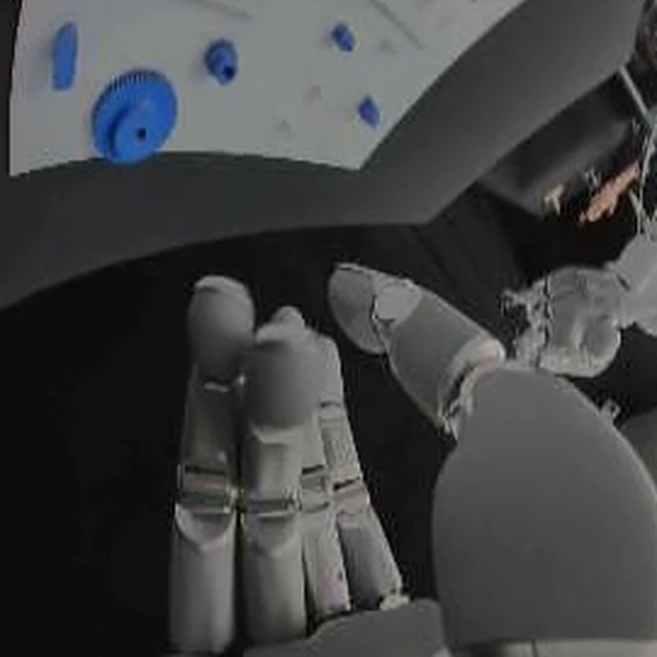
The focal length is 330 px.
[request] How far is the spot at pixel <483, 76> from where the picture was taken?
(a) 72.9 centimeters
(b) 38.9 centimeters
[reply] b
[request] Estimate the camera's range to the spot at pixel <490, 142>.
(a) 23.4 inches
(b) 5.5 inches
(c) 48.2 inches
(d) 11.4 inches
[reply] a
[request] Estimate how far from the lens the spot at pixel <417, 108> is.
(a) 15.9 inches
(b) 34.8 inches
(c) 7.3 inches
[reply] a
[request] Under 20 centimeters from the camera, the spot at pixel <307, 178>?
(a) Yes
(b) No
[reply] b
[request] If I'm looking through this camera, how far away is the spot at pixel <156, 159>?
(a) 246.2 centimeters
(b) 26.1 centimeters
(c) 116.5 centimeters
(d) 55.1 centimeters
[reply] b
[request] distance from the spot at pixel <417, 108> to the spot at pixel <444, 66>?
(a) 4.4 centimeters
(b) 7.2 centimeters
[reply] b
